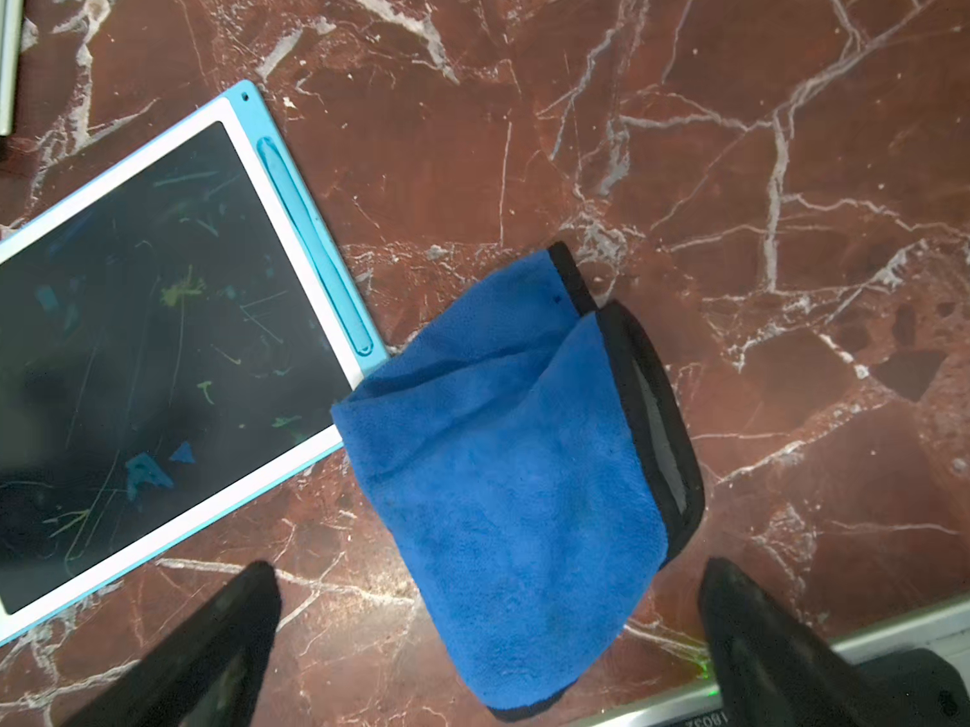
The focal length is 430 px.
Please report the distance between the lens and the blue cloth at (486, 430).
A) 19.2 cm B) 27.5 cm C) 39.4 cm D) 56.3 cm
A
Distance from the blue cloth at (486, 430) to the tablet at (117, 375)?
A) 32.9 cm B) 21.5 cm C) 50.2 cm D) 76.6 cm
B
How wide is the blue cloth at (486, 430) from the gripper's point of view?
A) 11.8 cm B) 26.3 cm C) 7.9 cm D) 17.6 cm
A
